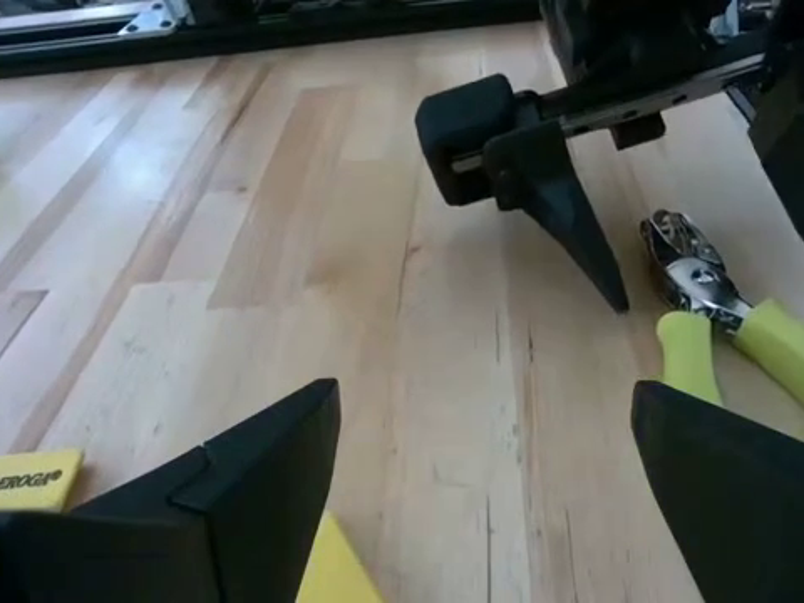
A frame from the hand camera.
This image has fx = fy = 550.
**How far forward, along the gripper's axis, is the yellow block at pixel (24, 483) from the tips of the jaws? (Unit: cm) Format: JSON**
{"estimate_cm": 4.8}

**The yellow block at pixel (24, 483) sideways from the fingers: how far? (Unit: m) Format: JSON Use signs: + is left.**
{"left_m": 0.145}

